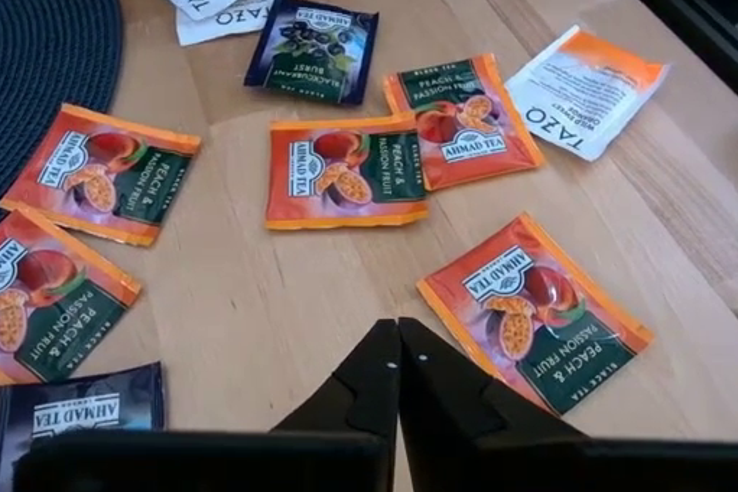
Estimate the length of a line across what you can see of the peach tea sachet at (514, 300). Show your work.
Physical size ≈ 7.4 cm
Edge pixels: (466, 254), (600, 383)
Size in pixels = √((600 − 466)² + (383 − 254)²) = 186 px
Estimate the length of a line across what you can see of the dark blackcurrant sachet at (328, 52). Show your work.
Physical size ≈ 6.5 cm
Edge pixels: (260, 39), (371, 61)
Size in pixels = √((371 − 260)² + (61 − 39)²) = 113 px
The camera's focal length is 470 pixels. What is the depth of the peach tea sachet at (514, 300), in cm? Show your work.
Depth = focal length × physical size ÷ size in pixels = 470 × 7.4 ÷ 186 = 18.7 cm
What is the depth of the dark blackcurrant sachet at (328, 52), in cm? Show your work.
Depth = focal length × physical size ÷ size in pixels = 470 × 6.5 ÷ 113 = 27.0 cm
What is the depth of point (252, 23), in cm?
27.9
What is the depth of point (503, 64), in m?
0.27
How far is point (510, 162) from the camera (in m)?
0.23
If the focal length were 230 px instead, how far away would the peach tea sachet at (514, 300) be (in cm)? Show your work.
Depth = focal length × physical size ÷ size in pixels = 230 × 7.4 ÷ 186 = 9.2 cm
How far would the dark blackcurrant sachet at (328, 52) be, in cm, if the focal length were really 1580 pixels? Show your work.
Depth = focal length × physical size ÷ size in pixels = 1580 × 6.5 ÷ 113 = 90.9 cm
